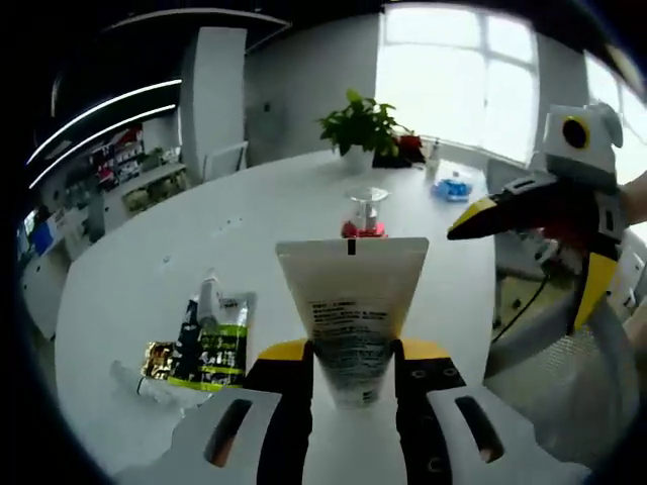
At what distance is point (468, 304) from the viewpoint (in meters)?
0.291

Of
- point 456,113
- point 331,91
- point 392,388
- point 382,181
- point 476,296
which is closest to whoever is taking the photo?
point 392,388

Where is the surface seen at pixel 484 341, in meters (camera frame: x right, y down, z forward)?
(0.194, 0.127, 0.231)

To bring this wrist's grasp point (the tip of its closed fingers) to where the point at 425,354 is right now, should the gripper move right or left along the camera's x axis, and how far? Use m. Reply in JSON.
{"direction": "right", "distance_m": 0.039}

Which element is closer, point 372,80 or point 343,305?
point 343,305

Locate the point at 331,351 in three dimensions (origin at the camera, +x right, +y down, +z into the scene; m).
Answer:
(-0.007, 0.052, 0.101)

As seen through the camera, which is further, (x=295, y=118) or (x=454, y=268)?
(x=295, y=118)

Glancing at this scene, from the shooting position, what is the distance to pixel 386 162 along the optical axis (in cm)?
102.4

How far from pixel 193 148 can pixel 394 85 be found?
7.659ft

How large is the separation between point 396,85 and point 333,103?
763 mm

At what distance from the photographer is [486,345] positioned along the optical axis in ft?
0.739

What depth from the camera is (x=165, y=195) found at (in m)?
2.671

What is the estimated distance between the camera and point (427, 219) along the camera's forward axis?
1.755ft

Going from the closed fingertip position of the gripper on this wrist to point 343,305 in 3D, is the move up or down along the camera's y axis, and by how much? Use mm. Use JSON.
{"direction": "up", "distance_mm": 28}

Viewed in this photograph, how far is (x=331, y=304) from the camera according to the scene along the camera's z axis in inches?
3.27

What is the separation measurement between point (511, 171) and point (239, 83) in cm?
294.0

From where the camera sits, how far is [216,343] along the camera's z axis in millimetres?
222

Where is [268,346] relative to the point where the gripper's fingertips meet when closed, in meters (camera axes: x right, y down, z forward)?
(-0.092, 0.069, 0.110)

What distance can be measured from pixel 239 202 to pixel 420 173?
0.846 metres

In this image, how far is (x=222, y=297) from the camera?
0.293 m

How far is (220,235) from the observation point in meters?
0.446

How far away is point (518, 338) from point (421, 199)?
0.549 meters

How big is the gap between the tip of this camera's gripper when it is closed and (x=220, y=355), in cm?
19.2

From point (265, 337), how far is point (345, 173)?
809mm

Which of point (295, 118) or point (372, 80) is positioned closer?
point (372, 80)

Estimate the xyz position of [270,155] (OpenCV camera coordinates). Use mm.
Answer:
(-1078, -1369, 2770)

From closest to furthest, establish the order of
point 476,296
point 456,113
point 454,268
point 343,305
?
point 343,305, point 476,296, point 454,268, point 456,113
